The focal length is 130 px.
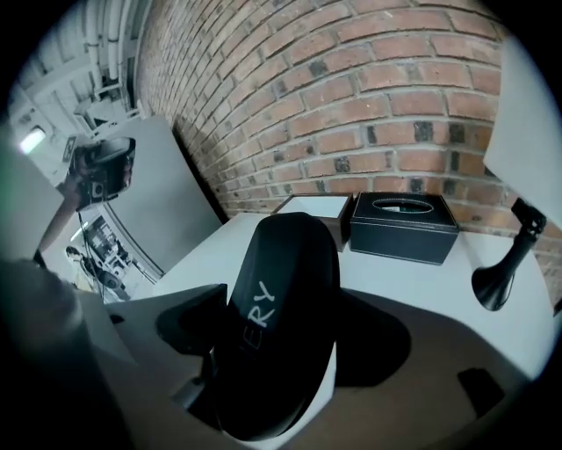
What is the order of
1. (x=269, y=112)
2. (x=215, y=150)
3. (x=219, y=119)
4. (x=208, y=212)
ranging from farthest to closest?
(x=208, y=212) → (x=215, y=150) → (x=219, y=119) → (x=269, y=112)

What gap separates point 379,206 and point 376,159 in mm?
108

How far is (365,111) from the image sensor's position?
7.78 inches

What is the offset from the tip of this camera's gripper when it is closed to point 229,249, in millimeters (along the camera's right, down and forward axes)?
(-193, 52, 384)

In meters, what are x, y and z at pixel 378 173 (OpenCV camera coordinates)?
(0.232, -0.116, 0.264)

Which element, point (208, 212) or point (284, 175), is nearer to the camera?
point (284, 175)

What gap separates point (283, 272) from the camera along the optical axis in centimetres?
8.4

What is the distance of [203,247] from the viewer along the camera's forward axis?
0.582 m

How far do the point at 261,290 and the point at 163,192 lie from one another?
2.807 feet

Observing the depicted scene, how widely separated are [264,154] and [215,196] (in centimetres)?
60.8

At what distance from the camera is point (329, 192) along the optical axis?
376 mm

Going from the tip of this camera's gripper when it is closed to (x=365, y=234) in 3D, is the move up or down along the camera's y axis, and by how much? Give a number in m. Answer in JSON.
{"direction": "up", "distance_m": 0.029}

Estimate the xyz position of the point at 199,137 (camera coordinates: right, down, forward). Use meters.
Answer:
(-0.428, -0.447, 0.562)

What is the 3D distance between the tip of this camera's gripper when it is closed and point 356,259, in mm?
241

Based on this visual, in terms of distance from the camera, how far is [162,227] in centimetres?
60.8

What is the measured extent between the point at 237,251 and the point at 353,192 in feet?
1.390

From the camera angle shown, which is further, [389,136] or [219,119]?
[219,119]

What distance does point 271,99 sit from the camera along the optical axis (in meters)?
0.284

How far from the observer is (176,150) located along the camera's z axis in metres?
0.608

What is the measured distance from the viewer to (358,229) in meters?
0.241

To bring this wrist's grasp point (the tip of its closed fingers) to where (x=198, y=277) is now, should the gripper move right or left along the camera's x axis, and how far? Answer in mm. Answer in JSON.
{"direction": "left", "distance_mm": 290}

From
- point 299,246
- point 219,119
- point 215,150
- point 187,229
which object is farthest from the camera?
point 187,229

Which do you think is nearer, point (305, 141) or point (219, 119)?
point (305, 141)

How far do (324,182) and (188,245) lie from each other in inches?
33.46

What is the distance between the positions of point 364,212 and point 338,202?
106 mm

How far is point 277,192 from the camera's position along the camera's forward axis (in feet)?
1.654

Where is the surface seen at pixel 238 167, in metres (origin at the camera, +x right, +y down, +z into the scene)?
(-0.188, -0.242, 0.544)
